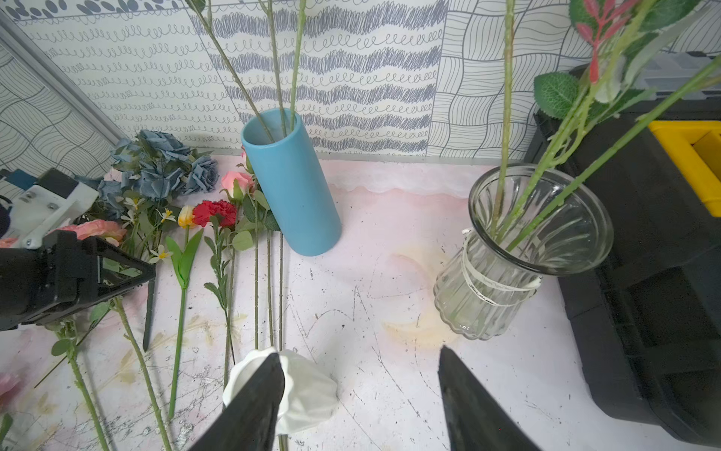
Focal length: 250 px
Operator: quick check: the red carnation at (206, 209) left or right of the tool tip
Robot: That's left.
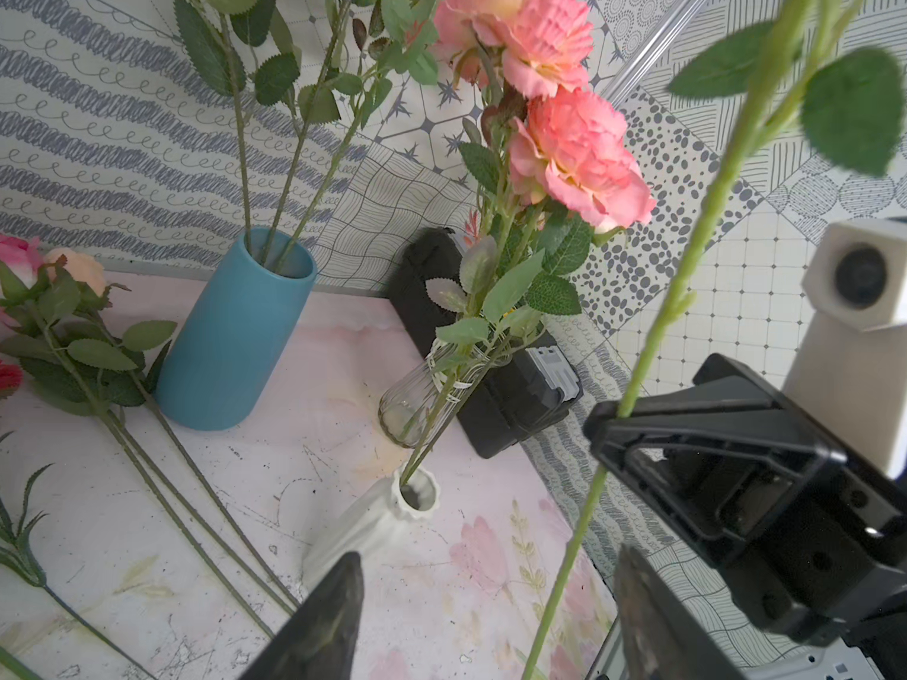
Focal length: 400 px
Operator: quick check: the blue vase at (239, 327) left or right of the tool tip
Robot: That's left.
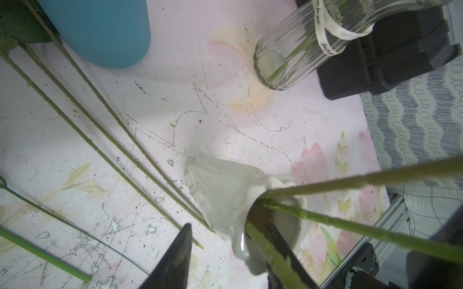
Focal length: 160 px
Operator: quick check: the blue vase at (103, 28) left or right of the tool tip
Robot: That's left.
